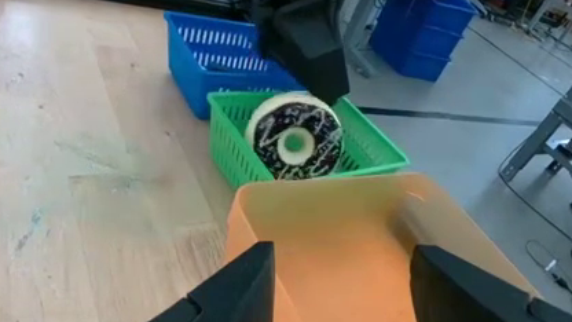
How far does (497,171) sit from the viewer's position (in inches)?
101.59

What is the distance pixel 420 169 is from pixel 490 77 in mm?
2169

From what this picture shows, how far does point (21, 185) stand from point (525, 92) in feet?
14.35

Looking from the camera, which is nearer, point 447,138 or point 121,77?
point 121,77

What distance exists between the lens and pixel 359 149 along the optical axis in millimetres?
427

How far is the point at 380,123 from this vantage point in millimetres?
2503

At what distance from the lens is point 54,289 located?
9.79 inches

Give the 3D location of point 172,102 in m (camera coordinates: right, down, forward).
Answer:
(-0.108, -0.056, 0.432)

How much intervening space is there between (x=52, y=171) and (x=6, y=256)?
78 mm

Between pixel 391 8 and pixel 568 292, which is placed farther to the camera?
pixel 391 8

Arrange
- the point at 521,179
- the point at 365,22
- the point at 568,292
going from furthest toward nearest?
the point at 365,22 > the point at 521,179 > the point at 568,292

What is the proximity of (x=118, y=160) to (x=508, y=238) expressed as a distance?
2110 millimetres

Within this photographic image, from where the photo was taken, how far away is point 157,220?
1.029 ft

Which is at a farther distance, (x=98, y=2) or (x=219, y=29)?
(x=98, y=2)

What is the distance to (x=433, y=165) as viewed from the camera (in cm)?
235.5

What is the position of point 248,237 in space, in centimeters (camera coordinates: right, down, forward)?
(-2.2, 4.4, 25.6)

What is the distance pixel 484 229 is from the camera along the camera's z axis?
2049 mm

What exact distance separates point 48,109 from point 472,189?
2273mm

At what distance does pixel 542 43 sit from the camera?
17.879ft

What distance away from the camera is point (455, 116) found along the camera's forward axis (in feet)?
9.80

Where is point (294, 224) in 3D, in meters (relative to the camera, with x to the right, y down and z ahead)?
(0.007, 0.049, 0.336)

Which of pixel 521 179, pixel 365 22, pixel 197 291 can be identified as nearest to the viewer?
pixel 197 291

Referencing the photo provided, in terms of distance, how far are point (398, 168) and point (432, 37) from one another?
292.4 cm
